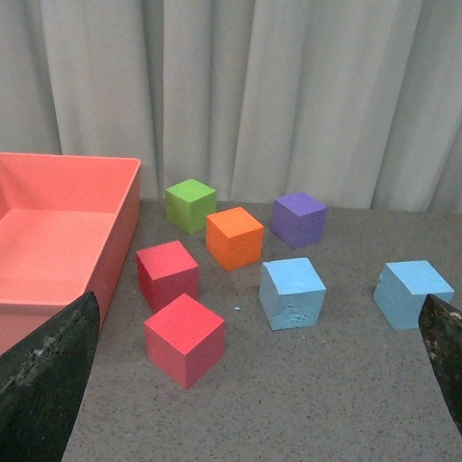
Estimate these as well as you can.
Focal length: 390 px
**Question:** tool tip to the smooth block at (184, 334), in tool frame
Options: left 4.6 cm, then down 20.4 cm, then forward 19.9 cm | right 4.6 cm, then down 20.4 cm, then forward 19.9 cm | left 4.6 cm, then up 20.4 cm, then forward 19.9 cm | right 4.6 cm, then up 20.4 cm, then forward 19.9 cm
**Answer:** left 4.6 cm, then down 20.4 cm, then forward 19.9 cm

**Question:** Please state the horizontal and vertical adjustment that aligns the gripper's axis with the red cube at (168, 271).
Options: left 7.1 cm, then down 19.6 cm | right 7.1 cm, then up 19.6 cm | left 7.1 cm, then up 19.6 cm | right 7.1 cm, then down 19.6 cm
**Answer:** left 7.1 cm, then down 19.6 cm

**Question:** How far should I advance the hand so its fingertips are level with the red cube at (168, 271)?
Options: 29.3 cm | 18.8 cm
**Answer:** 29.3 cm

